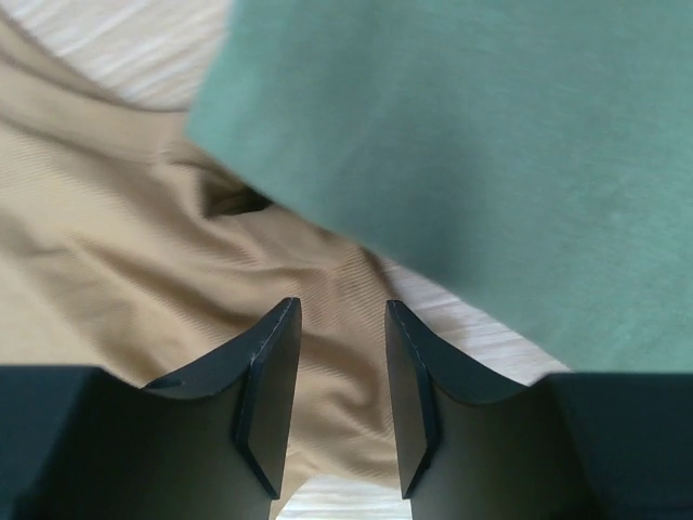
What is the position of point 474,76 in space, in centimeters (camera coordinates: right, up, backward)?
(4.3, 6.1, -14.1)

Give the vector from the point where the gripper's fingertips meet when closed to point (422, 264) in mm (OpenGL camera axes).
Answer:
(32, 16, -17)

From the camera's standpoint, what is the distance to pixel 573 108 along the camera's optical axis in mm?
138

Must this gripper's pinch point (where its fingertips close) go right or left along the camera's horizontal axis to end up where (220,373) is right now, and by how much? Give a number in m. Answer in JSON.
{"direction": "left", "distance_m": 0.022}

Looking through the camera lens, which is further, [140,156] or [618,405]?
[140,156]

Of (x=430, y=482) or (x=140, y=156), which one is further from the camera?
(x=140, y=156)

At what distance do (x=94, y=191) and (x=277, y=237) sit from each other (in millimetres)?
106

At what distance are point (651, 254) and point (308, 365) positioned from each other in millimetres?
147

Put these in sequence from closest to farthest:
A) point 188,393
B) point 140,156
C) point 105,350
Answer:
point 188,393 < point 140,156 < point 105,350

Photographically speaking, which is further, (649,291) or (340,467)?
(340,467)

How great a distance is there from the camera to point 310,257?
0.574ft

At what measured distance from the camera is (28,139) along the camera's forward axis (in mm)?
229

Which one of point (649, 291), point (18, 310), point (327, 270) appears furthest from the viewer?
point (18, 310)

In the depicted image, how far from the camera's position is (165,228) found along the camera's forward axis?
0.195 metres

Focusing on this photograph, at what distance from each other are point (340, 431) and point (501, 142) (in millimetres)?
151

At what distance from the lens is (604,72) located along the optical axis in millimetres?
133

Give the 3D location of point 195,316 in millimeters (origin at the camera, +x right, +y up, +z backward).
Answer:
(-76, -28, -210)

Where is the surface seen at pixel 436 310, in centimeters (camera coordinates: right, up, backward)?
(4.0, -2.3, -19.3)

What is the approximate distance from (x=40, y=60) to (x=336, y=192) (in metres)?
0.178

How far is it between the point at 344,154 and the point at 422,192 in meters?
0.032

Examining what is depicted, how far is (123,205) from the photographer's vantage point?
201mm

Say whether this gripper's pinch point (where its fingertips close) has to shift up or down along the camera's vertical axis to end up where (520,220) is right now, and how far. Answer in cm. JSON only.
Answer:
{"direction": "up", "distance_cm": 3.2}

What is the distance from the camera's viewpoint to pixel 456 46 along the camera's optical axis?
0.458 ft

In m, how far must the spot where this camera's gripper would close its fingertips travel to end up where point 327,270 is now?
0.044

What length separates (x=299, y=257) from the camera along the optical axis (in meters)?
0.174

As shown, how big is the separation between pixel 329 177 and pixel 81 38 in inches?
5.91

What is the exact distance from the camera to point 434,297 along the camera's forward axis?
0.191 m
